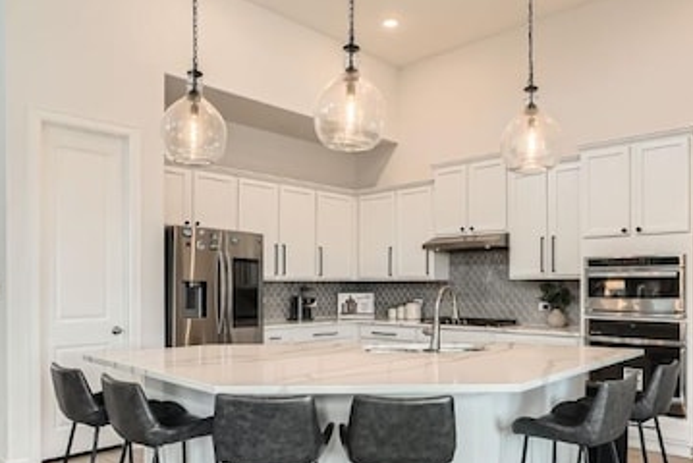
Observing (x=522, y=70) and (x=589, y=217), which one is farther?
(x=522, y=70)

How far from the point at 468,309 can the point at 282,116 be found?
2.69m

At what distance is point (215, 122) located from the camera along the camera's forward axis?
3.37 meters

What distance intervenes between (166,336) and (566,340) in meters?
3.25

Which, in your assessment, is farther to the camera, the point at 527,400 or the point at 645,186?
the point at 645,186

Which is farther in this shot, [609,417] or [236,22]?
[236,22]

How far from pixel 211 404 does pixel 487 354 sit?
1.52m

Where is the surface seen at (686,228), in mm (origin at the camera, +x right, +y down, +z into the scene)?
(2475, -14, 4243)

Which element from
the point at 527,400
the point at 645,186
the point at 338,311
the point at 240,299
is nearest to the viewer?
the point at 527,400

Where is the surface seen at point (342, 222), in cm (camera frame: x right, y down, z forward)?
(-3, -8, 673)

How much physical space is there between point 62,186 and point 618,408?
3945 mm

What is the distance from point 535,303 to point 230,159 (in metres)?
3.38

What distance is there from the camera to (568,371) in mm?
2618

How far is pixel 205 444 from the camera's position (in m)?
2.84

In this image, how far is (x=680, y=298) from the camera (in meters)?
4.18

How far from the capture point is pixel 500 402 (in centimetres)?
265

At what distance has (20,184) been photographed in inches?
165

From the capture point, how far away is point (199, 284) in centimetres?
497

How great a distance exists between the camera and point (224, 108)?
5833mm

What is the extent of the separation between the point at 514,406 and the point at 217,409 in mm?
1392

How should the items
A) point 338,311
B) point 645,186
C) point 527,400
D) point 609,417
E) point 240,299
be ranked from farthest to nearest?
1. point 338,311
2. point 240,299
3. point 645,186
4. point 527,400
5. point 609,417

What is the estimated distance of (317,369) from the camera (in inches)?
106

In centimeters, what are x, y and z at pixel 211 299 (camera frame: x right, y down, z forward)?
(-112, 59, 503)
